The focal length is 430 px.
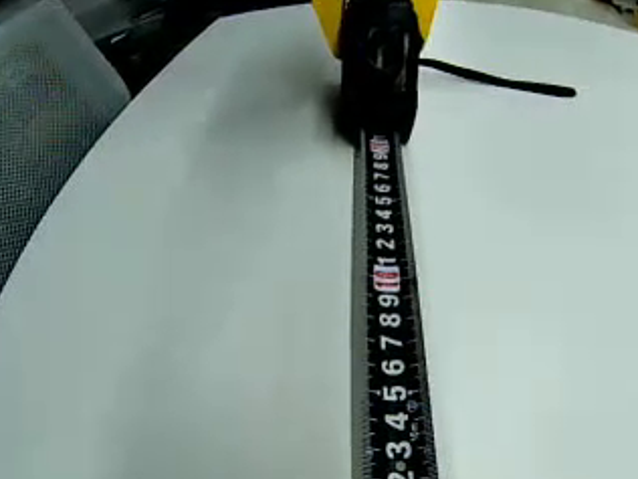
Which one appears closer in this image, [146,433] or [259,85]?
[146,433]

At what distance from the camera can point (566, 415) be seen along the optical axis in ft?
0.432

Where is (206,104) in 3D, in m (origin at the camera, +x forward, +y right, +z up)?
(0.352, -0.100, 0.119)

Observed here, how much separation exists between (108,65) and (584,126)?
446 millimetres

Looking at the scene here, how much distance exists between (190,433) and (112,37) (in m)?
1.197

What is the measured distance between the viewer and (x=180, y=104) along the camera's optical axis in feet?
1.193

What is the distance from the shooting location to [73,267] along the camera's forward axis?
229mm

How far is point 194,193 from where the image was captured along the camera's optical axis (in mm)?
257

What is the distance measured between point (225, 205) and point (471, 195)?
0.138 metres

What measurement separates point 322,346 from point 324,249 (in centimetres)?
5.4

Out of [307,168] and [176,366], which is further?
[307,168]

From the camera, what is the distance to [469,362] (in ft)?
0.506

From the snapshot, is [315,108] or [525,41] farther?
[525,41]

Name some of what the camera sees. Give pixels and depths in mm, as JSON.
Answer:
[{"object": "case", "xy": [376, 45], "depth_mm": 234}, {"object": "blade", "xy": [392, 344], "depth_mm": 151}]

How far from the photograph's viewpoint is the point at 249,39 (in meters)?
0.481

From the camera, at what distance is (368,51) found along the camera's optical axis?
23.6 centimetres

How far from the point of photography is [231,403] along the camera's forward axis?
0.157 m

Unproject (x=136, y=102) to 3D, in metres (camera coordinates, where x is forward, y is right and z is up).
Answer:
(0.394, -0.190, 0.144)
